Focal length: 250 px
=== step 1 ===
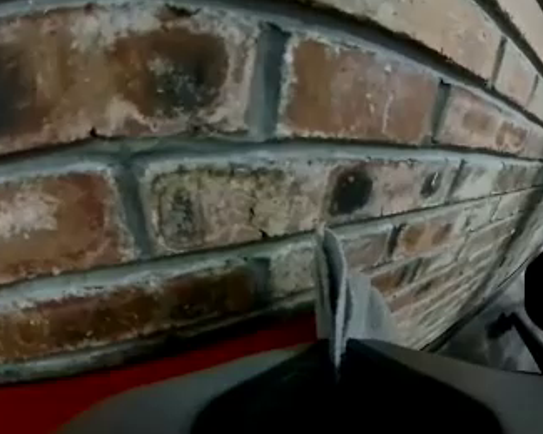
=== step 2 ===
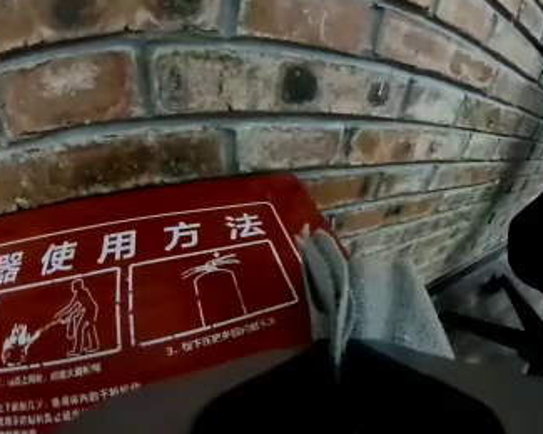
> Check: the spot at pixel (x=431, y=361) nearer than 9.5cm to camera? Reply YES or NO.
YES.
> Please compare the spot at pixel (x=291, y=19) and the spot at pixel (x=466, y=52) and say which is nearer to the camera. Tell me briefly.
The spot at pixel (x=291, y=19), by the look of it.
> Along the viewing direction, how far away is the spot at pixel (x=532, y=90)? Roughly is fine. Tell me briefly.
Approximately 29cm.
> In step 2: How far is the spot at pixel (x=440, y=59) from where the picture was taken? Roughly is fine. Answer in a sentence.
I'd estimate 21cm.
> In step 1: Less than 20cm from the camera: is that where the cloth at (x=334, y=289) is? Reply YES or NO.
YES.
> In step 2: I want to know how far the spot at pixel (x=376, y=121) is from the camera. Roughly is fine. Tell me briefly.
24cm from the camera.
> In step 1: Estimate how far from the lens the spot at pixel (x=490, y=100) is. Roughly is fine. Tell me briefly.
Roughly 16cm from the viewpoint.
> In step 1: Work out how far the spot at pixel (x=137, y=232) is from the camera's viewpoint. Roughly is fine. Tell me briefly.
Maybe 11cm.
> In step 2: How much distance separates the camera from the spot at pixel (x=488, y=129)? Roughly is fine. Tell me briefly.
Looks like 32cm.
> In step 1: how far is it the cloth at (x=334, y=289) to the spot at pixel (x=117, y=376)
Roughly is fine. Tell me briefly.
~12cm
